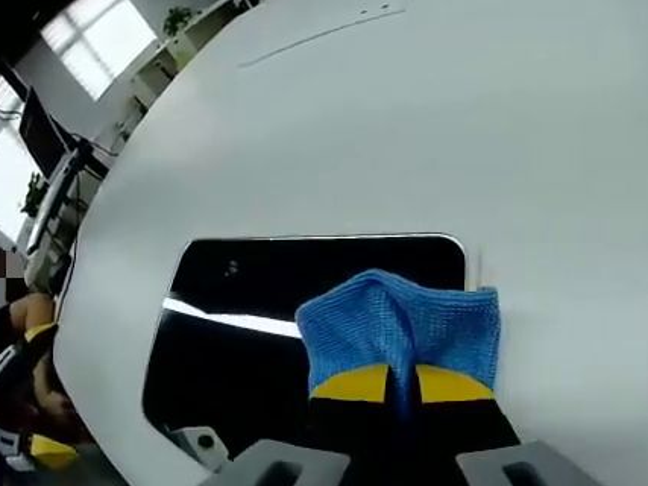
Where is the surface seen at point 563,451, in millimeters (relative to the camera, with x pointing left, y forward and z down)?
(-91, 81, 89)

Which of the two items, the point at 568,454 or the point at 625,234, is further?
the point at 625,234

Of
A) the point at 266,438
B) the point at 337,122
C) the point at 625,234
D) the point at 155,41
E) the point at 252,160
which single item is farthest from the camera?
the point at 155,41

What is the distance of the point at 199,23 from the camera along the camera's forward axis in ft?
10.262

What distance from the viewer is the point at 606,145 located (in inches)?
4.92

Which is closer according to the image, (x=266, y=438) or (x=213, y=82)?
(x=266, y=438)

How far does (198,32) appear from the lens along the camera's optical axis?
124.13 inches

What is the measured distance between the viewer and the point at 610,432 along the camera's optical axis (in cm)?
7.3

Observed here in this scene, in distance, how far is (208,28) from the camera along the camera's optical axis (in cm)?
322.2

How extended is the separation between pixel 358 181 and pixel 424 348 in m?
0.127

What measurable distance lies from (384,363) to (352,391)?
2.0 cm

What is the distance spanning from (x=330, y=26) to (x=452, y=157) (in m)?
0.357

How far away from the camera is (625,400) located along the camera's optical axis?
0.245 ft

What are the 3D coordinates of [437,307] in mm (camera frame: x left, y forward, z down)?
(-38, 103, 23)

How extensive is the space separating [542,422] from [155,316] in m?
0.289

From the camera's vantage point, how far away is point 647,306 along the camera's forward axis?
0.276 ft

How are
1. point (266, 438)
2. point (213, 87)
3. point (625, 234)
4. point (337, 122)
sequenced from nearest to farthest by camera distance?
point (625, 234), point (266, 438), point (337, 122), point (213, 87)

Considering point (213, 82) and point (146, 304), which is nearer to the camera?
point (146, 304)

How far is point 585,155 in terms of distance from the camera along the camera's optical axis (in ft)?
0.428

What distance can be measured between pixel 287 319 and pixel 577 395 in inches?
5.89

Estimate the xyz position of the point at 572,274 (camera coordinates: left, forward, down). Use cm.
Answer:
(-11.1, 11.2, 1.6)

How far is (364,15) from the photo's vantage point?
1.195 feet

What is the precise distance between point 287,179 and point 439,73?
0.152 m
